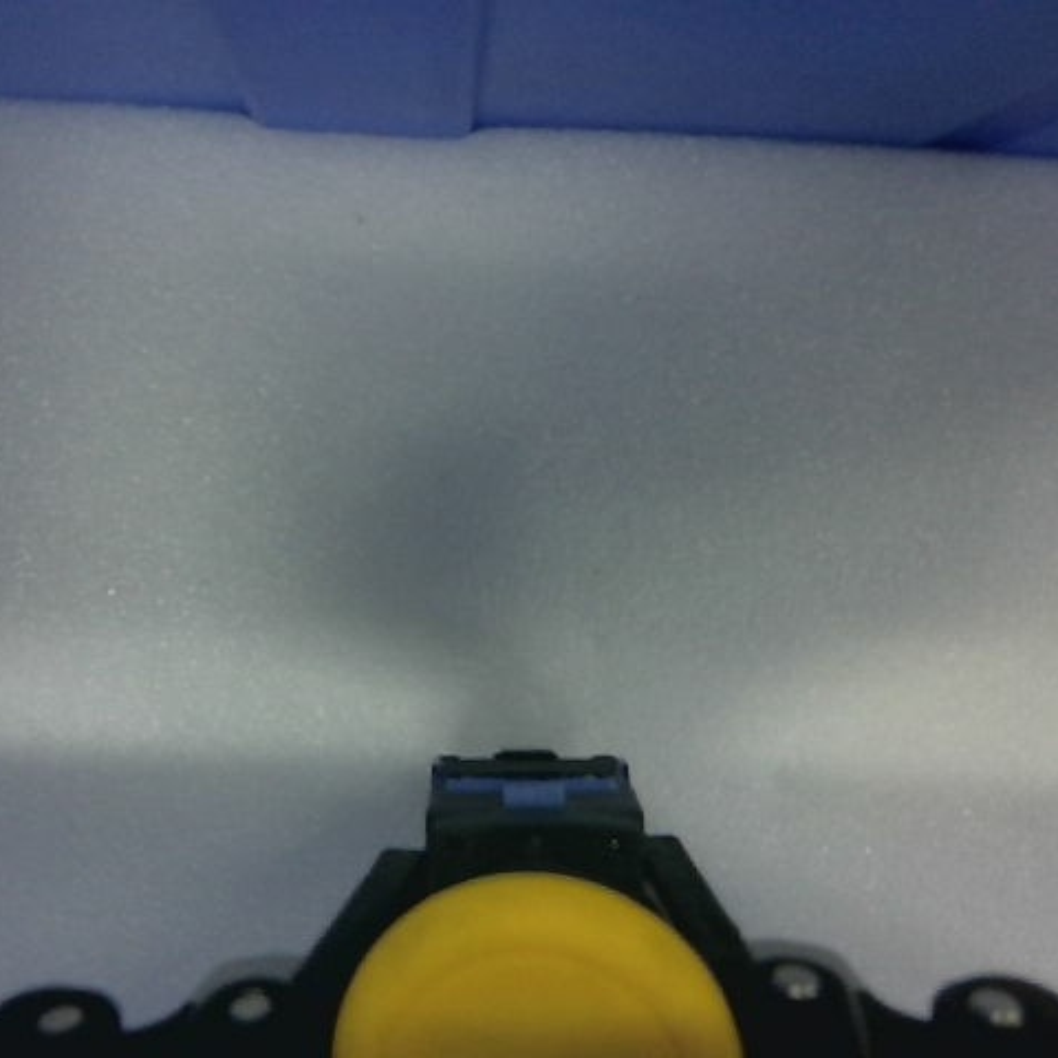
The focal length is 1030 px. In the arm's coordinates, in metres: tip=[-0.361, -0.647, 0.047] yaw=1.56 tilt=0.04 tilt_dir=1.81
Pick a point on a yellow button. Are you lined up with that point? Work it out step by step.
Yellow button: at (510, 964)
Going straight down, the gripper lands at: (510, 845)
Error right in the picture ≈ -0.007 m
Error up in the picture ≈ 0.018 m, after correcting for the viewing angle (in raw pixels, the point is below the landing spot)
Picture right, in the arm's axes = (cos(yaw), sin(yaw)) = (cos(1.56), sin(1.56)) = (0.011, 1.000)
Picture up, in the arm's axes = (-sin(yaw), cos(yaw)) = (-1.000, 0.011)
Move = error right × picture right + error up × picture up = -0.007 × (0.011, 1.000) + 0.018 × (-1.000, 0.011) = (-0.018, -0.007) m
New position = tip + move = (-0.361, -0.647) + (-0.018, -0.007) = (-0.379, -0.654) m
Length of the move = √((-0.018)² + (-0.007)²) = 0.019 m
Lined up (within 0.02 m)? 0.019 < 0.02, so yes
